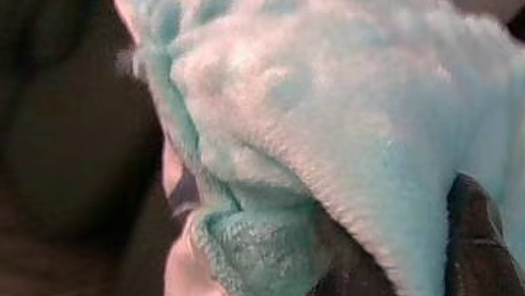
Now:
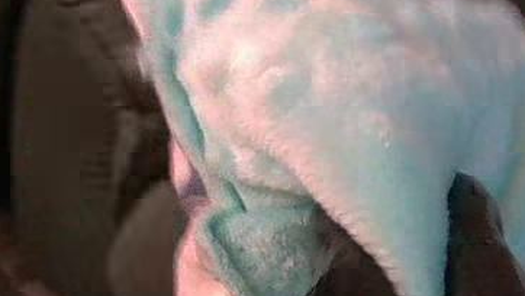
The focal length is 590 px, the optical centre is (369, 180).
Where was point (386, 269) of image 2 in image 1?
moved
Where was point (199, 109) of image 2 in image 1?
moved
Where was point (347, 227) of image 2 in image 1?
moved
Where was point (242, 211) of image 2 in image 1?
moved
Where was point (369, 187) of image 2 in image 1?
moved
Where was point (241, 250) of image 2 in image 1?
moved
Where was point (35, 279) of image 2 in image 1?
out of view
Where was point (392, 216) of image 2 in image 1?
moved
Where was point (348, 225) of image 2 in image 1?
moved
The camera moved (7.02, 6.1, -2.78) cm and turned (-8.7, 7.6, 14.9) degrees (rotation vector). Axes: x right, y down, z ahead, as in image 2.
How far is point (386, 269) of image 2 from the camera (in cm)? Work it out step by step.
Match in image 1: it moved, so can't triangulate
Depth ≈ 6.9 cm
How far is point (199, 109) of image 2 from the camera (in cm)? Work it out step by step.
Match in image 1: it moved, so can't triangulate
Depth ≈ 10.7 cm
